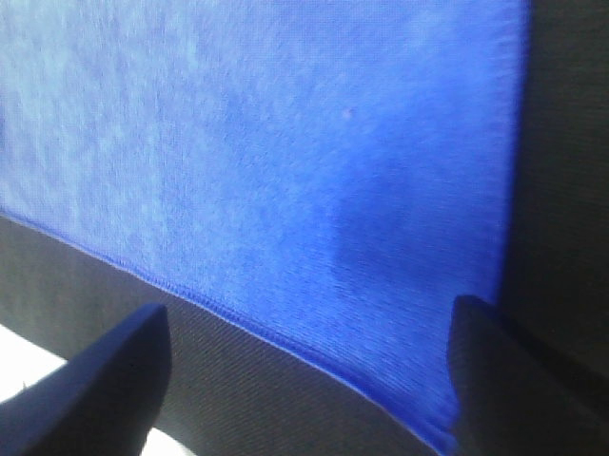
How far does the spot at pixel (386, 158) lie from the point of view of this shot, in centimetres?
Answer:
approximately 13.9 centimetres
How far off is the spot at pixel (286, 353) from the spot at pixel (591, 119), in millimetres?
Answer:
approximately 123 millimetres
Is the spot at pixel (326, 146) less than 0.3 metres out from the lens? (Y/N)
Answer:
Y
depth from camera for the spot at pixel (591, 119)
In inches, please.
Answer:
approximately 4.4 inches
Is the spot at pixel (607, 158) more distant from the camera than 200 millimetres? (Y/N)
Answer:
N
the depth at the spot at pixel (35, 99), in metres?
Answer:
approximately 0.230 metres
